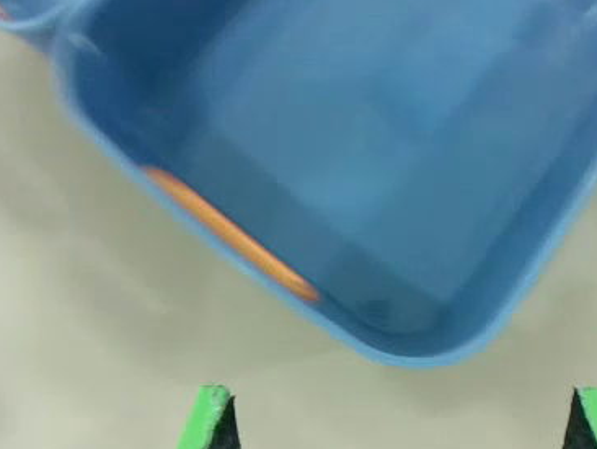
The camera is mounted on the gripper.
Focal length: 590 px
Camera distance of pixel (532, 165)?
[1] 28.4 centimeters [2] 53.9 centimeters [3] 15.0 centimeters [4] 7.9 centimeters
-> 1
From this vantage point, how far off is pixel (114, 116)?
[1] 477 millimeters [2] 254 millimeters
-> 2
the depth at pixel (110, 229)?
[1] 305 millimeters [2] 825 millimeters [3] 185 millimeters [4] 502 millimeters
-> 1
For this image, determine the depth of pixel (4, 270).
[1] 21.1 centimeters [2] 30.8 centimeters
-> 2
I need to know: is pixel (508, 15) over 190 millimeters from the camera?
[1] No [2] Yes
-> 2
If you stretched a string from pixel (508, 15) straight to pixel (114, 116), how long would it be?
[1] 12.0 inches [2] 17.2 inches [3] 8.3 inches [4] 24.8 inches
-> 3
